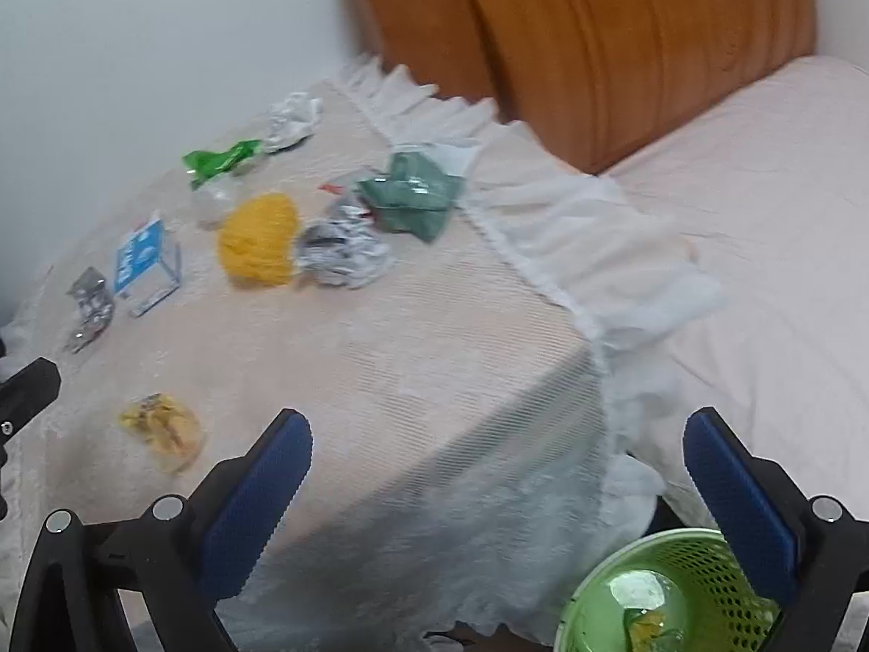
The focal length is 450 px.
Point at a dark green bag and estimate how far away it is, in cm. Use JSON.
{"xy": [410, 199], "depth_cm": 33.1}
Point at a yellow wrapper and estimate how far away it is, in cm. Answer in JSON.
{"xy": [159, 424], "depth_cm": 23.2}
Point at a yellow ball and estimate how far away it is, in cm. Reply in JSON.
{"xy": [259, 240], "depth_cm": 31.4}
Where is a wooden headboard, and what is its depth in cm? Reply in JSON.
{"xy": [608, 1], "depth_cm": 63.5}
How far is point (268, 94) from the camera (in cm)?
57.6
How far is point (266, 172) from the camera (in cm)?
46.5
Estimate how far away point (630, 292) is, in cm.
27.1
